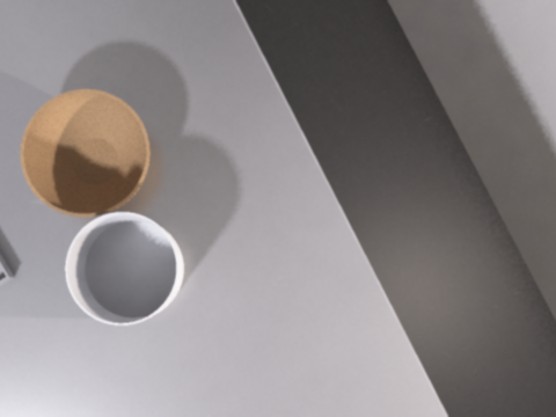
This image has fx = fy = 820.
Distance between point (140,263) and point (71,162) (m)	0.106 m
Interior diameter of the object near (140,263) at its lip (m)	0.084 m
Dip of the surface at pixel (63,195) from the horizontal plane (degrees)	57°
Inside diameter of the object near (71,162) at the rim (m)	0.099 m
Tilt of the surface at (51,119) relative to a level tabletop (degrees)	65°
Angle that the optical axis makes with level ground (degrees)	84°
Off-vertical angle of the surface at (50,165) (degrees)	38°
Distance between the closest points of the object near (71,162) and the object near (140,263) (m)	0.004 m
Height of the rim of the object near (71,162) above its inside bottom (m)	0.050 m
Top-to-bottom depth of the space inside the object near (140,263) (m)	0.079 m
